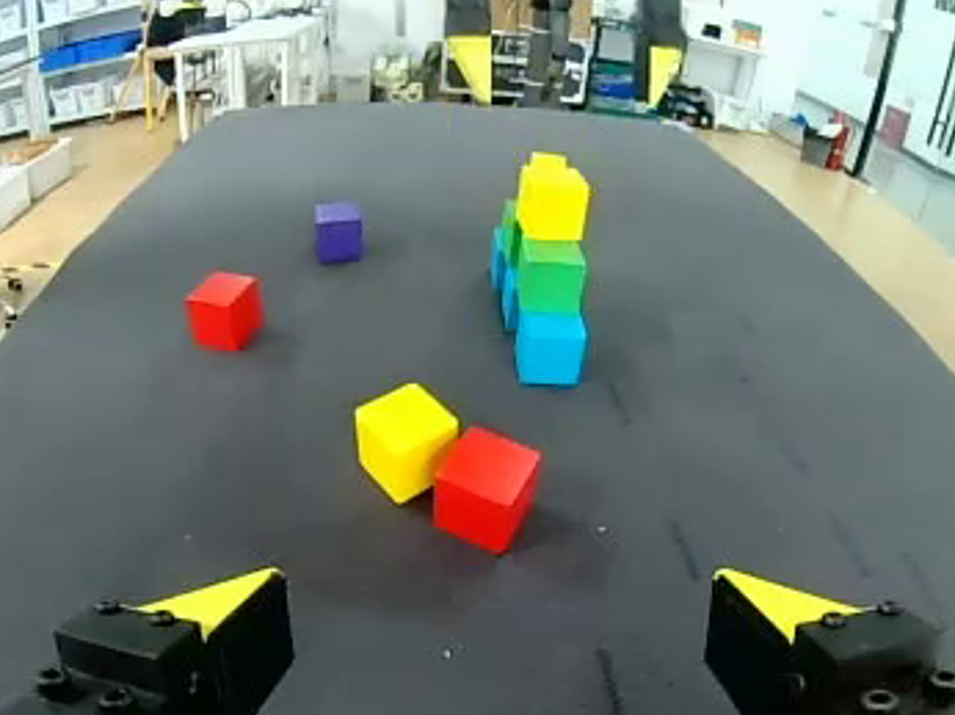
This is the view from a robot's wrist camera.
How wide is the red cube near (487,476), so I know how far to open the claw? About 3.3cm across.
Checking: how far is the purple cube near (332,216) from my camera right now? That's 35.8cm.
distance camera the light blue cube near (553,338) Around 28.1cm.
